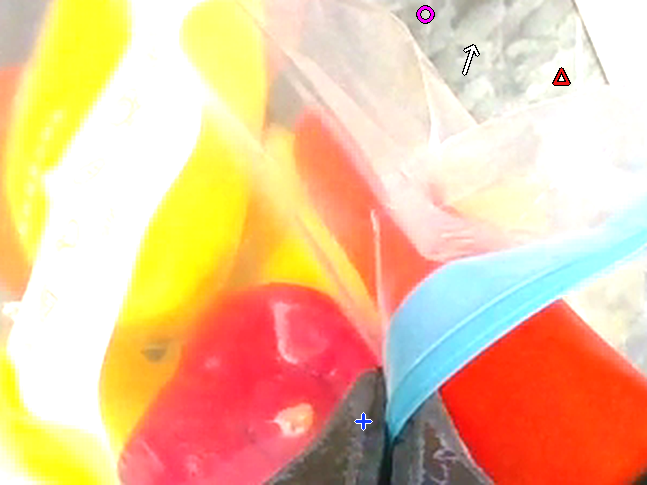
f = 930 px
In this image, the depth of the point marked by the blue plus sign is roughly twelve centimetres.
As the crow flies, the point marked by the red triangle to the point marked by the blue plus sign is thirty-three centimetres.
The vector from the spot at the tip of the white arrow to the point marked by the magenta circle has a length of three centimetres.
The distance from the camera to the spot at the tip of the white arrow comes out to forty centimetres.
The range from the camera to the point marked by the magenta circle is thirty-nine centimetres.
